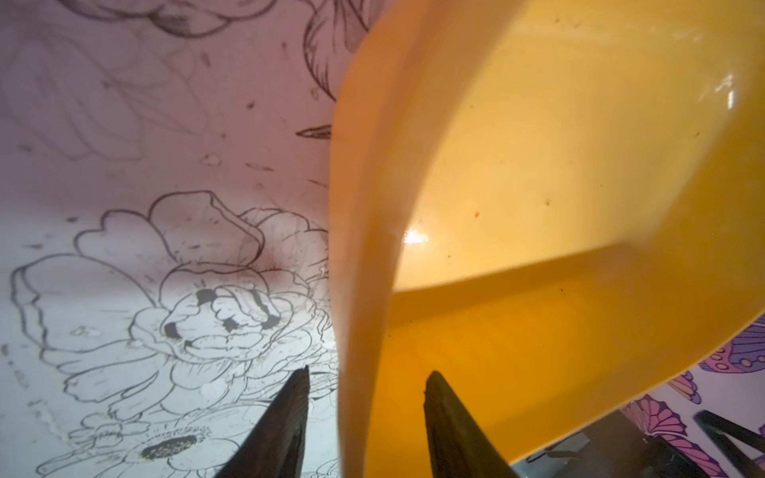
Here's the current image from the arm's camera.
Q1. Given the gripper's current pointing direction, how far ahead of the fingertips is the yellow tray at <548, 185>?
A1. Around 64 millimetres to go.

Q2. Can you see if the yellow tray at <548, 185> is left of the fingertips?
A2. No.

